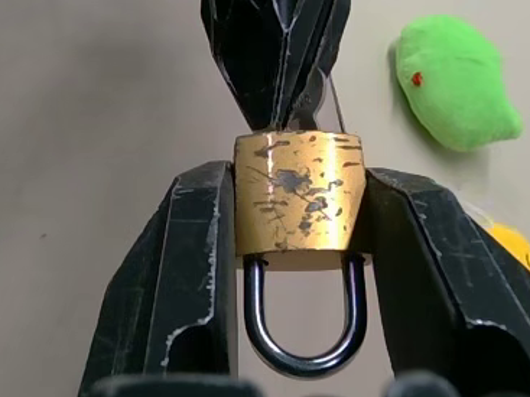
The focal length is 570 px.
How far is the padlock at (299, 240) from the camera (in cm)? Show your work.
Physical size ≈ 3.9 cm
Edges: (299, 131), (301, 377)
Size in pixels = √((301 − 299)² + (377 − 131)²) = 246 px
Depth = focal length × physical size / size in pixels = 570 × 3.9 / 246 = 9.0 cm
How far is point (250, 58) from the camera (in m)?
0.116
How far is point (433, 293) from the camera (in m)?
0.068
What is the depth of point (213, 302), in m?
0.066
